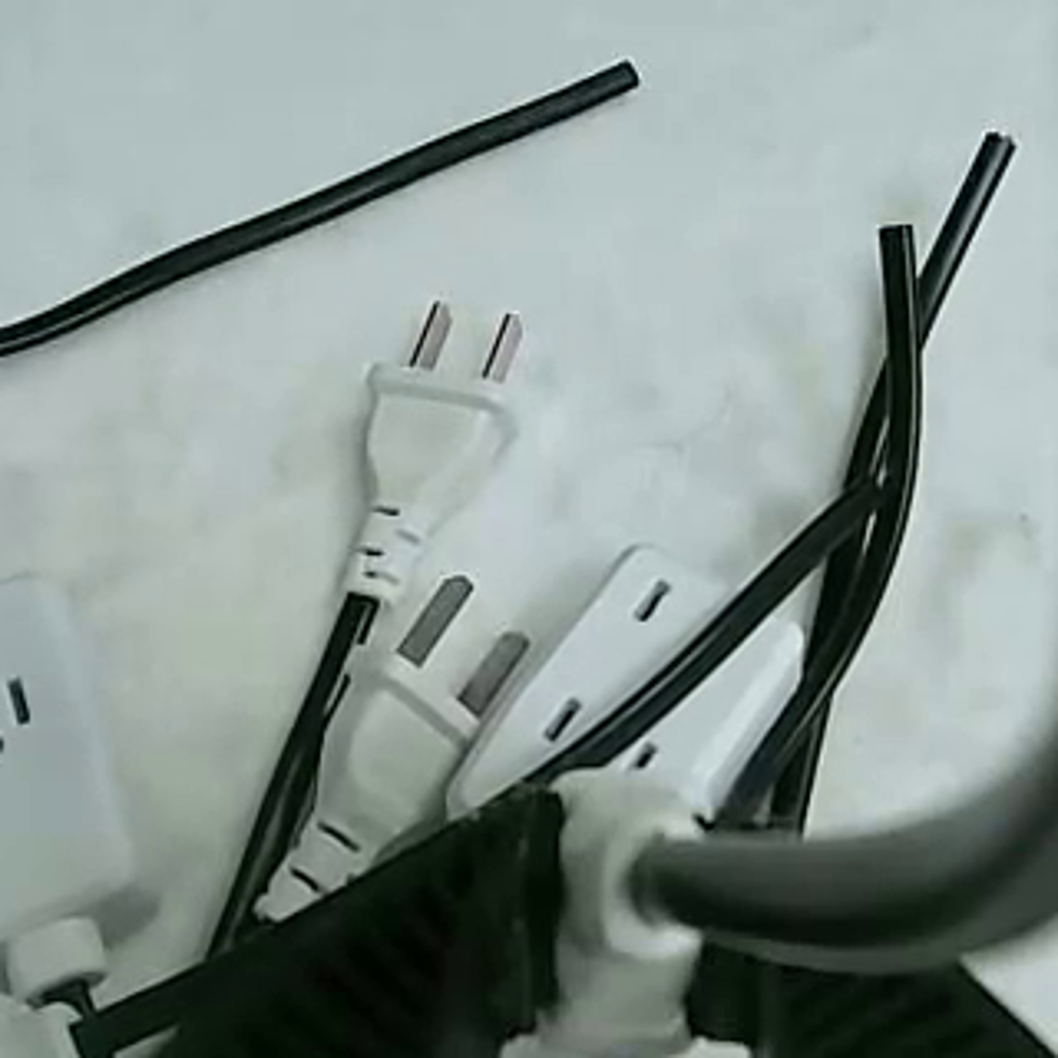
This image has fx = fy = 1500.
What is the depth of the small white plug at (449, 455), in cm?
23.9
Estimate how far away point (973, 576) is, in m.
0.228
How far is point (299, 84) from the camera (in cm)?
29.3
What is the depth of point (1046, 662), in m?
0.220
